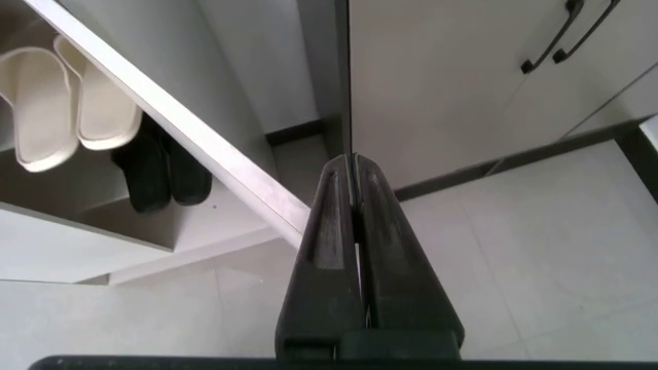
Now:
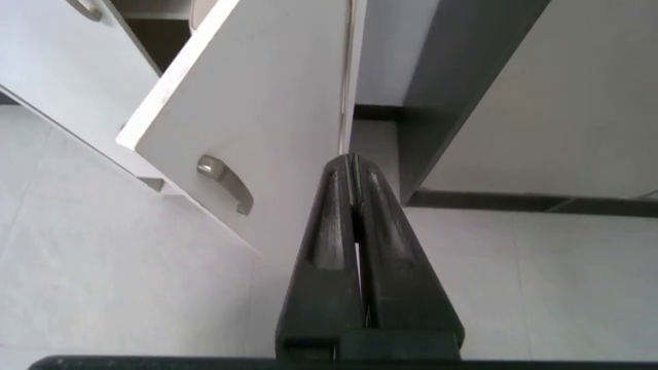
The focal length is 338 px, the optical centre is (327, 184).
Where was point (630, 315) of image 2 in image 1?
[590, 248]
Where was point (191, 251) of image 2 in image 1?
[158, 331]
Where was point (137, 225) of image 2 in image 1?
[95, 323]
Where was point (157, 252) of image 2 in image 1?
[124, 343]
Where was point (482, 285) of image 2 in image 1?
[449, 267]
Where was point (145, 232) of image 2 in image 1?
[105, 327]
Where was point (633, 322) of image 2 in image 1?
[594, 254]
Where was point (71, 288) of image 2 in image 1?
out of view
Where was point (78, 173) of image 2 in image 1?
[16, 289]
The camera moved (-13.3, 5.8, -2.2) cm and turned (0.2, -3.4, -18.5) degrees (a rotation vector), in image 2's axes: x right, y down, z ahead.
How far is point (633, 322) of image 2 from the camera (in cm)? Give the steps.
In image 1: (594, 254)
Lens distortion: small
Without the rotation = (594, 254) rotated by (-0.2, 3.4, 18.5) degrees = (589, 347)
Shift in x = 589 − 633 = -44 px
Pixels from centre = 589 − 327 = 262 px
Depth = (focal length × move right − pixels from centre × move ahead) ÷ shift = (338 × (-13.3) − 262 × (-2.2)) ÷ (-44) = (-4495.4 − (-576.4)) ÷ (-44) = -3919 ÷ (-44) = 89.1 cm
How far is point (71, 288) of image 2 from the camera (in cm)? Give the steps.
In image 1: out of view, so can't triangulate
Depth by eye ≈ 101.5 cm
